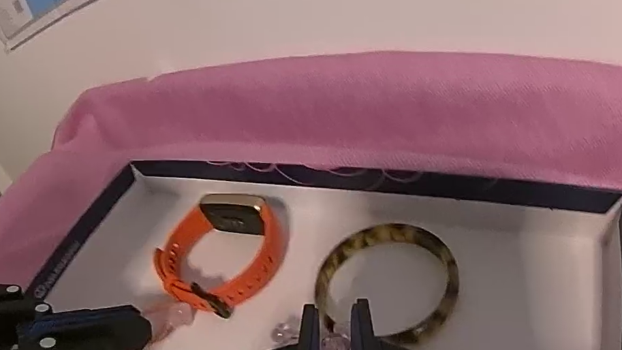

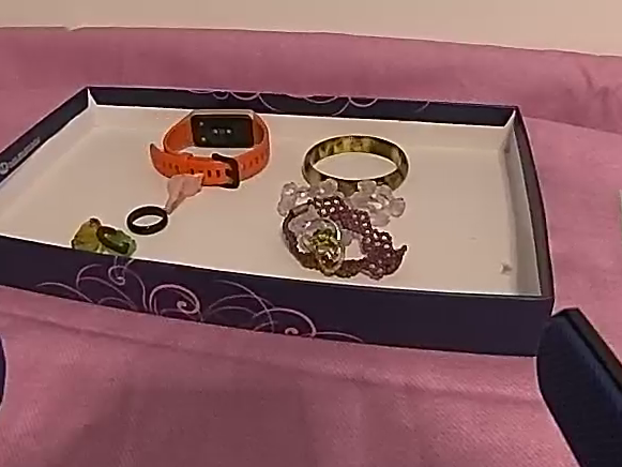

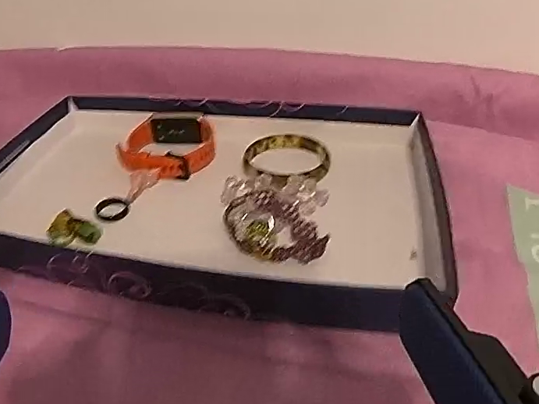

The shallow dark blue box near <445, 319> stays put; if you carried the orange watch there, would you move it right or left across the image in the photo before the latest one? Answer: right
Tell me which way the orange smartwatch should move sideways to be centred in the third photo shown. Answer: right
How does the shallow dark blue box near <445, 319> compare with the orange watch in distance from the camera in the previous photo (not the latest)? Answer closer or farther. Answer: closer
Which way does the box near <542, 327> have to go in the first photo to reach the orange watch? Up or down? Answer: up
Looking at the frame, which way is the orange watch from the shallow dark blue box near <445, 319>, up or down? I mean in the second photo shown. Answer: up
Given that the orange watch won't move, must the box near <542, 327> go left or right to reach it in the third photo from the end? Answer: left
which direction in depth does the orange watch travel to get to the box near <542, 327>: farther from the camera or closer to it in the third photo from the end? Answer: closer
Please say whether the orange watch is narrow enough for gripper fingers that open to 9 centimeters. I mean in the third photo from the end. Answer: yes
